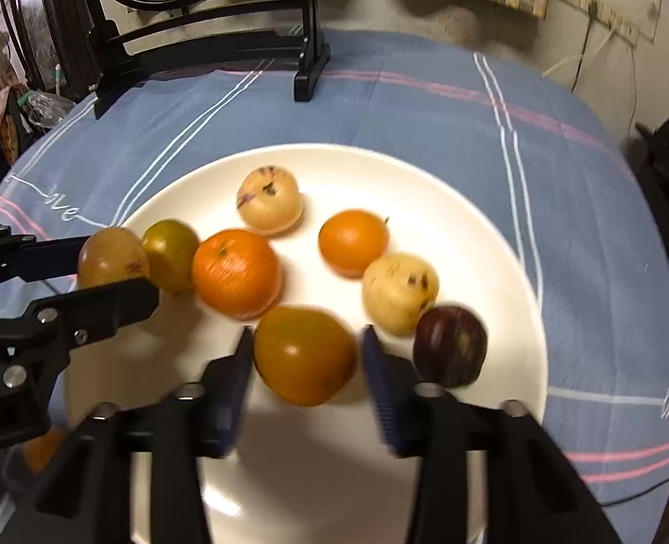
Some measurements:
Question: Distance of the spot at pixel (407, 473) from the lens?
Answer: Roughly 11.8 cm

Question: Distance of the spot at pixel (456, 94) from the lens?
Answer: Roughly 26.9 cm

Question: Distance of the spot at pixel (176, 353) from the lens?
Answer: Roughly 14.7 cm

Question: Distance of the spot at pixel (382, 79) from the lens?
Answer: Roughly 29.0 cm

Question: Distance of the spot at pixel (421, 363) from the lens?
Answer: Roughly 12.6 cm

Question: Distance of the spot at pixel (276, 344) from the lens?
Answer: Roughly 11.3 cm

